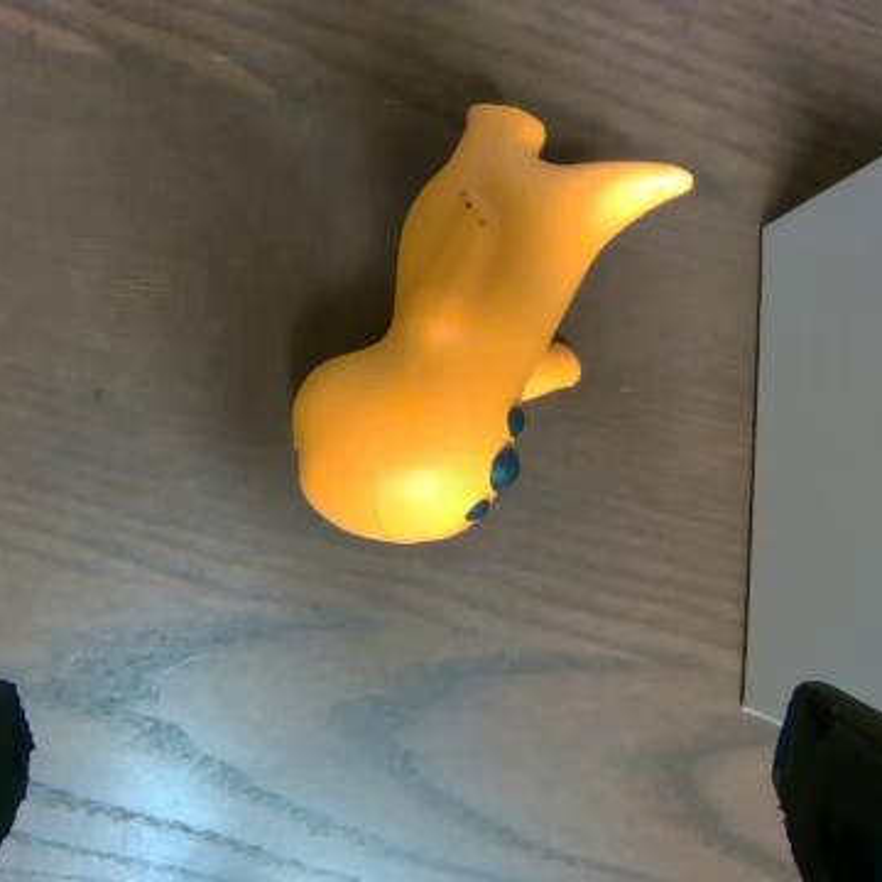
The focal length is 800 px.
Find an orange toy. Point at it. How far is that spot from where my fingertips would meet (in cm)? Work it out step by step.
Where the fingertips would meet: pixel (383, 723), depth: about 9.5 cm
Orange toy: pixel (410, 417), depth: about 22.2 cm
Ahead = object depth - fingertip depth = 22.2 - 9.5 = 12.7 cm
Right of the fingertips: about 0.6 cm
Down from the fingertips: about -4.0 cm
Straight-line distance = sqrt(ahead^2 + right^2 + down^2) = sqrt(12.7^2 + 0.6^2 + (-4.0)^2) = 13.3 cm
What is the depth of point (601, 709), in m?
0.287
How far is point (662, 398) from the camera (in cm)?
30.0
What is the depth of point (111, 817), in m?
0.263
